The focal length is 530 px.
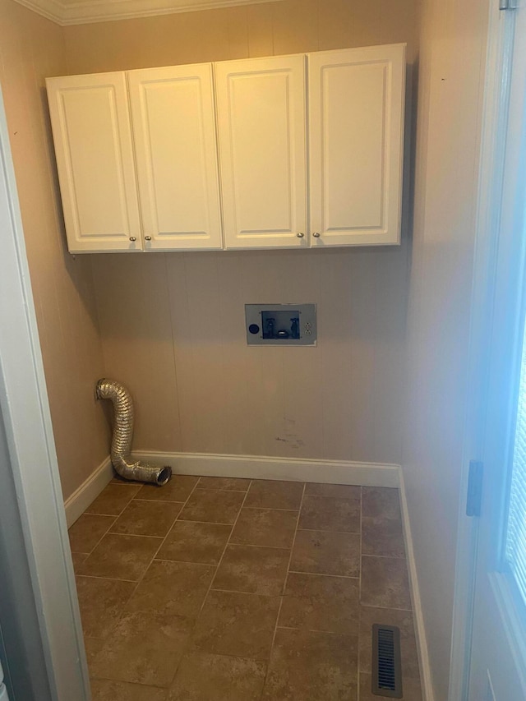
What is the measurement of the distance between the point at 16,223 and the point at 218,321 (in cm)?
189

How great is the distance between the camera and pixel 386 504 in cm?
292

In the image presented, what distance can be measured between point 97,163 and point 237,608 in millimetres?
2173

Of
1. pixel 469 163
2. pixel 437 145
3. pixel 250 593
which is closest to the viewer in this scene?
pixel 469 163

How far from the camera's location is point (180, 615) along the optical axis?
2.21 metres

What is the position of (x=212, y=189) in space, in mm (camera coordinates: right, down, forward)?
(-245, -781, 2559)

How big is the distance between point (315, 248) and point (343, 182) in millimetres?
445

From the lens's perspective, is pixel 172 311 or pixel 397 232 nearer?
pixel 397 232

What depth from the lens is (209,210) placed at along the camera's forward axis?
259cm

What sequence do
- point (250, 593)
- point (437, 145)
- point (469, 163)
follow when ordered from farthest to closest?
1. point (250, 593)
2. point (437, 145)
3. point (469, 163)

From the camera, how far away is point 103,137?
2.57 m

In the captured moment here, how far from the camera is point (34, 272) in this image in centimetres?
257

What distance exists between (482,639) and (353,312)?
205 centimetres

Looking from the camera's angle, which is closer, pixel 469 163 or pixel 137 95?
pixel 469 163

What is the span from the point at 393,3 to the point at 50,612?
2.83m

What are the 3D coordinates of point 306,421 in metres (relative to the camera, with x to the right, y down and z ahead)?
(0.26, 0.42, 3.12)

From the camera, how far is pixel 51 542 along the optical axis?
1.33 meters

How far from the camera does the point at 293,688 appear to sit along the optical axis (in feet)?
6.07

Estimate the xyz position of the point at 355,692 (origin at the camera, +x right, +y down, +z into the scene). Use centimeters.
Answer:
(32, 118, 182)

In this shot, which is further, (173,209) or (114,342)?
(114,342)

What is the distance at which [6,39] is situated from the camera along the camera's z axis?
7.73 feet

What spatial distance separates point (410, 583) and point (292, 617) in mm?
538

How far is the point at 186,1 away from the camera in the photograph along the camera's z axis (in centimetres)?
262
